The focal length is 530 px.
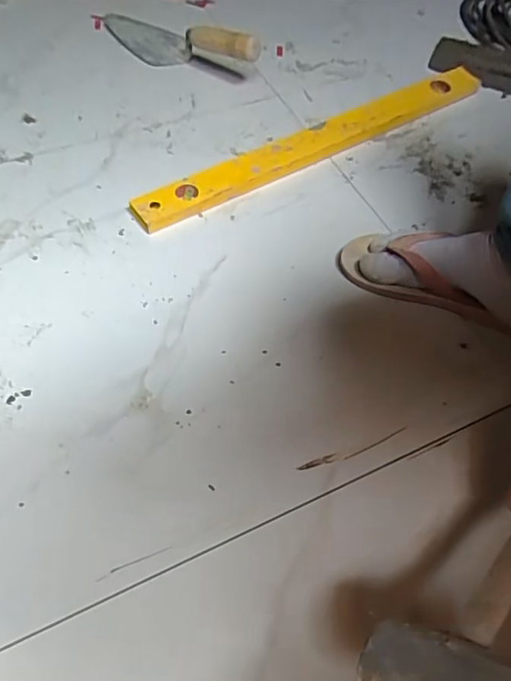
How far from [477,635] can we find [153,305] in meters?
0.474

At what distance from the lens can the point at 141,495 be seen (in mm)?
491

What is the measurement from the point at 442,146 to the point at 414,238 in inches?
10.31

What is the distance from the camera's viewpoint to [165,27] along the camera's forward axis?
1008mm

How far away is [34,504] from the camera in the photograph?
487 mm

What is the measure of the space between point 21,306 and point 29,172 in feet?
0.803

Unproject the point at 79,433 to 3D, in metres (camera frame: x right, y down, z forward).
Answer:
(-0.173, 0.097, 0.531)

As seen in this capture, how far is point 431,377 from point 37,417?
0.417m

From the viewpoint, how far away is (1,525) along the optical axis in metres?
0.475

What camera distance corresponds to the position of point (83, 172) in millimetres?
775

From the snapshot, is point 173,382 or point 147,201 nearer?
point 173,382

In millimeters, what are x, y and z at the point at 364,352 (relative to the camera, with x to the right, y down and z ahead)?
(125, 18, 597)

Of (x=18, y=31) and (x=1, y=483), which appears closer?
(x=1, y=483)

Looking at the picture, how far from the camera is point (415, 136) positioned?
0.838 metres

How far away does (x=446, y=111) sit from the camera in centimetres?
87.9

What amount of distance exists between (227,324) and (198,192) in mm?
214

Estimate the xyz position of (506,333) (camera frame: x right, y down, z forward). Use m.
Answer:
(0.295, -0.004, 0.611)

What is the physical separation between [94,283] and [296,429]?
300 mm

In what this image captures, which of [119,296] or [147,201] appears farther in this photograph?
[147,201]

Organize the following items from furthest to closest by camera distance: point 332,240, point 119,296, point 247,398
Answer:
point 332,240, point 119,296, point 247,398

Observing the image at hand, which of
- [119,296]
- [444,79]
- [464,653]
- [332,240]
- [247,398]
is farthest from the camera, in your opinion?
[444,79]

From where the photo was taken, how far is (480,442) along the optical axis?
20.90 inches

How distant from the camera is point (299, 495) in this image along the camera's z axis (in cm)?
49.2
